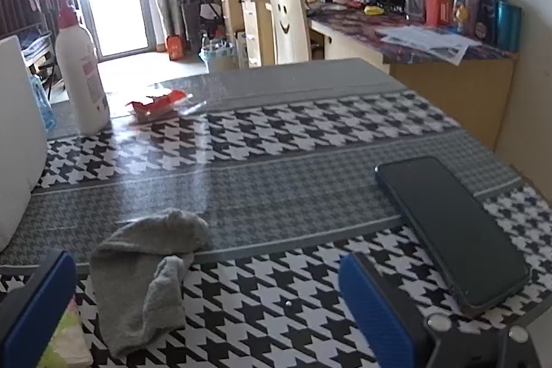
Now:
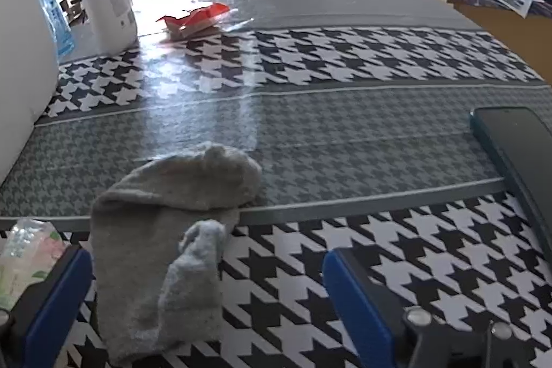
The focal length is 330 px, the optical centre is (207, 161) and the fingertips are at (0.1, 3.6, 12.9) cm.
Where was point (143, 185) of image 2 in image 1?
[127, 238]
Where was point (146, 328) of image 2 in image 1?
[135, 330]
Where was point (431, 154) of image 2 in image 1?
[339, 205]
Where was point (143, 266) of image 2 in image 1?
[130, 293]
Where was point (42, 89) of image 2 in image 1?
[35, 163]
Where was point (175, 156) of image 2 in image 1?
[148, 218]
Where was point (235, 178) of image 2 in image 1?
[189, 232]
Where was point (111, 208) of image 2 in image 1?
[104, 255]
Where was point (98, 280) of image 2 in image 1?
[98, 305]
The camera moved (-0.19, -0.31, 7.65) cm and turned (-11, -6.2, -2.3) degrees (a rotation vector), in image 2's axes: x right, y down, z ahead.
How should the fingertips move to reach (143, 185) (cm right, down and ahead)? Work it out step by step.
Match in image 1: (127, 238)
Lens distortion: too large to triangulate
Estimated depth ≈ 16.6 cm
Right of the camera = (x - centre x) * depth / focal length = (143 - 207) * 16.6 / 330 = -3.2 cm
Down from the camera = (y - centre y) * depth / focal length = (185 - 161) * 16.6 / 330 = 1.2 cm
From the fingertips = (right, down, depth) - fingertips = (-3.2, 1.2, 16.6) - (0.1, 3.6, 12.9) = (-3.3, -2.4, 3.7) cm
Would the fingertips close on that exact spot? no
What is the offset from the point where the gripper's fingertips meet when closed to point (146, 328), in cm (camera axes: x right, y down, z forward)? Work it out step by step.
Match in image 1: (135, 330)
Lens distortion: too large to triangulate
Estimated depth ≈ 11.7 cm
Right of the camera ≈ -2.4 cm
Down from the camera ≈ 6.6 cm
From the fingertips = (right, down, depth) - fingertips = (-2.4, 6.6, 11.7) - (0.1, 3.6, 12.9) = (-2.5, 3.0, -1.2) cm
Would the fingertips close on that exact spot? no
